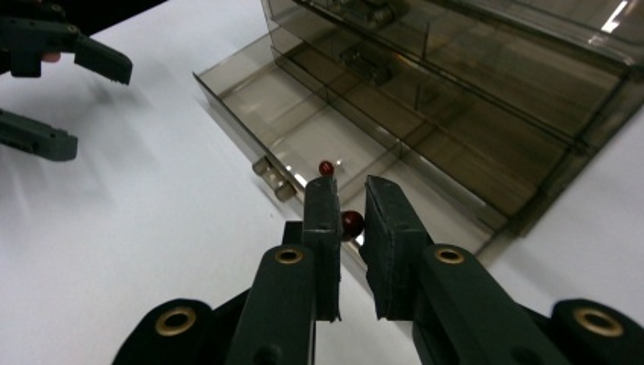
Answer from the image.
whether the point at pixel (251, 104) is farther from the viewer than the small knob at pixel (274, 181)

yes

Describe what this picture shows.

A black gripper is positioned by a small dark red round object above a translucent drawer unit on a white surface, with another red bead-like object nearby and a second gripper at the left.

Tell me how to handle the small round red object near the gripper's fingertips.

Pinch it gently so it doesn't roll away.

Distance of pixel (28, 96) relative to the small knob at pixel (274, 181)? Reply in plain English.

Approximately 293 millimetres.

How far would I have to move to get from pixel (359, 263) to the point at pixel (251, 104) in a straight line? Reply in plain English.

Best guess: 156 millimetres.

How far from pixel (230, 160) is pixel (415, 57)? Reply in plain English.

Best guess: 141 millimetres.

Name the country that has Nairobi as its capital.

Nairobi is the capital of Kenya.

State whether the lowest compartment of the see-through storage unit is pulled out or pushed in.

It is pulled out.

